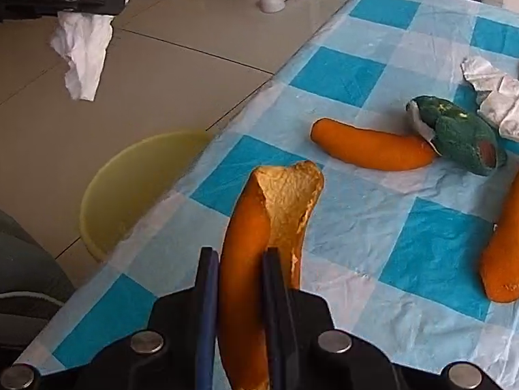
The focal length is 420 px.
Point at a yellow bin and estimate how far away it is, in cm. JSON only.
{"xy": [144, 171], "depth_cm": 57.1}
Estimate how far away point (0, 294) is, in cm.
47.5
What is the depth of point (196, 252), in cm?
20.5
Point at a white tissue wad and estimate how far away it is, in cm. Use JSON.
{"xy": [83, 35], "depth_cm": 20.6}
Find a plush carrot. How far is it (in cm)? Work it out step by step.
Pixel: (374, 149)
Opposite edges: (310, 136), (433, 159)
Apparent span = √((433 − 310)² + (159 − 136)²) = 125 px
True span ≈ 7.0 cm
Distance from the camera = focal length × true span ÷ apparent span = 420 × 7.0 ÷ 125 = 23.5 cm
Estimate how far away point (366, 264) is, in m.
0.185
